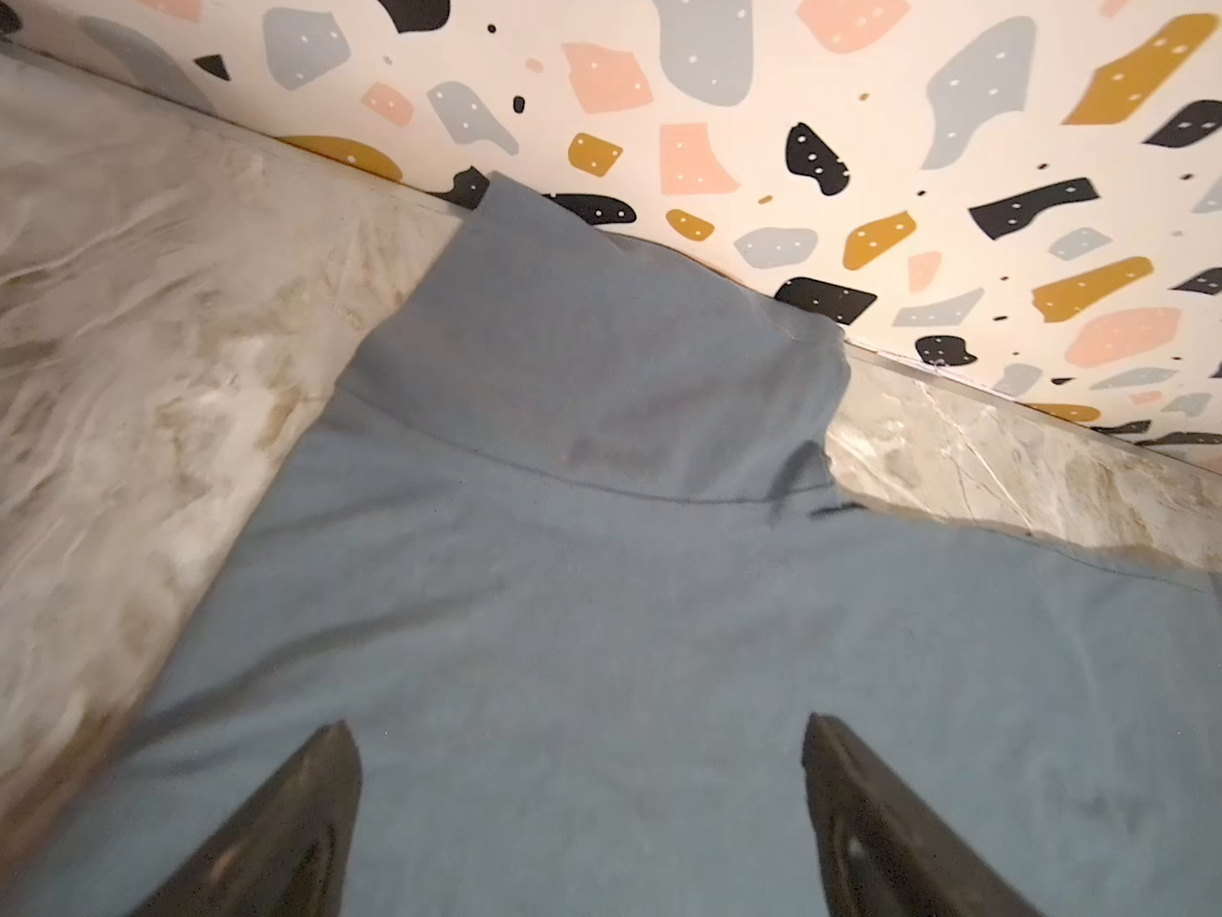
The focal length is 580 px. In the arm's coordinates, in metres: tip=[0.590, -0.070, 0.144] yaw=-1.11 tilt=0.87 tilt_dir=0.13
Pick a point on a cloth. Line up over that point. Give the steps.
Cloth: at (555, 566)
Where the gripper would land: (448, 702)
Error right in the picture ~ 0.039 m
Error up in the picture ~ 0.045 m
Picture right, in the arm's axes = (cos(yaw), sin(yaw)) = (cos(-1.11), sin(-1.11)) = (0.445, -0.896)
Picture up, in the arm's axes = (-sin(yaw), cos(yaw)) = (0.896, 0.445)
Move = error right * picture right + error up * picture up = 0.039 * (0.445, -0.896) + 0.045 * (0.896, 0.445) = (0.058, -0.015) m
Target = tip + move = (0.590, -0.070) + (0.058, -0.015) = (0.648, -0.085) m
Length of the move = sqrt(0.058**2 + (-0.015)**2) = 0.060 m
Lined up before moving (within 0.02 m)? 0.060 >= 0.02, so no
